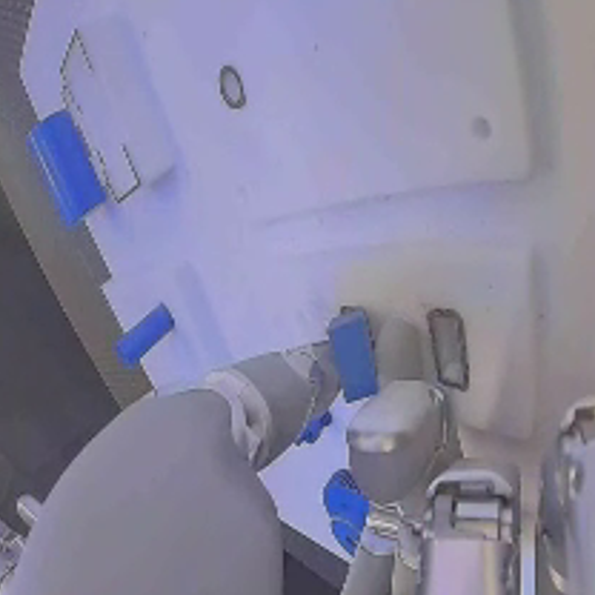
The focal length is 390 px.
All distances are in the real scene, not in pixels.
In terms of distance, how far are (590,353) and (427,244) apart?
5.1 cm

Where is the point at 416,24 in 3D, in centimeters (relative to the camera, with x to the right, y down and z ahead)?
(2.6, -5.1, 8.2)

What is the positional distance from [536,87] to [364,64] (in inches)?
1.60

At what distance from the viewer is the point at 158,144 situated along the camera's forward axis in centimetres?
17.4

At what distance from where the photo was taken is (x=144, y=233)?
0.773 ft

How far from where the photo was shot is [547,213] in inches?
3.26

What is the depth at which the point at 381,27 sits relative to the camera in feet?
0.286

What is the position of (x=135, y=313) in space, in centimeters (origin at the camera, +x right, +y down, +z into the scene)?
(-12.1, 0.6, 28.2)

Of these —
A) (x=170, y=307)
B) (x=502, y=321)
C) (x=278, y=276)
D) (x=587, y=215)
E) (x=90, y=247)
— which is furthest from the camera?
(x=90, y=247)

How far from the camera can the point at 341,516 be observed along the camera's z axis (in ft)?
0.668

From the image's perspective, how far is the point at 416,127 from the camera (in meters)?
0.092

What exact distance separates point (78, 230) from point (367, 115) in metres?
0.329

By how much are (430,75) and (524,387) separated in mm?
71

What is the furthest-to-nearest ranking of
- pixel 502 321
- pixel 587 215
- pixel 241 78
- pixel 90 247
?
pixel 90 247
pixel 241 78
pixel 502 321
pixel 587 215

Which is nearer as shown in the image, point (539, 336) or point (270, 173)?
point (539, 336)

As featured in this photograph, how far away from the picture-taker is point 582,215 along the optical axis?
77mm

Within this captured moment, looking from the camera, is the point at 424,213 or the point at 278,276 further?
the point at 278,276

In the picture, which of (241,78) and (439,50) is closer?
(439,50)

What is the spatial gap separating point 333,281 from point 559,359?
7.7 cm

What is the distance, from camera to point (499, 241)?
0.094m

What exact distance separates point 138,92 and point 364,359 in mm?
137

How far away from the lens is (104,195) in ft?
0.810

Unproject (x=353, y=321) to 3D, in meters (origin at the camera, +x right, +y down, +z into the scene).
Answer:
(0.018, 0.006, 0.127)
